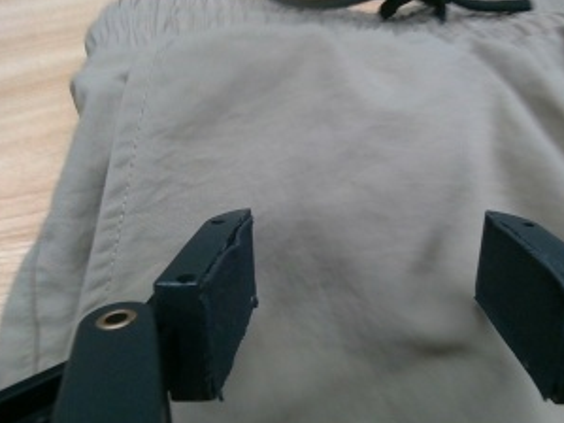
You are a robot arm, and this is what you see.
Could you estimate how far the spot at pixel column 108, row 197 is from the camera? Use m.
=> It's 0.134m away.
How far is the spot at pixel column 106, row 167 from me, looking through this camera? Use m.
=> Depth: 0.148m.
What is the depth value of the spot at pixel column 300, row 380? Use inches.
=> Estimated at 3.8in.
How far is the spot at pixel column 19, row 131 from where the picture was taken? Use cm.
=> Somewhere near 17.2cm.
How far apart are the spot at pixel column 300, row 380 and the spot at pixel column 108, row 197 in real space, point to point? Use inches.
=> My estimate is 3.2in.
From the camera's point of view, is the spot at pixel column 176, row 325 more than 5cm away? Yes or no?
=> Yes
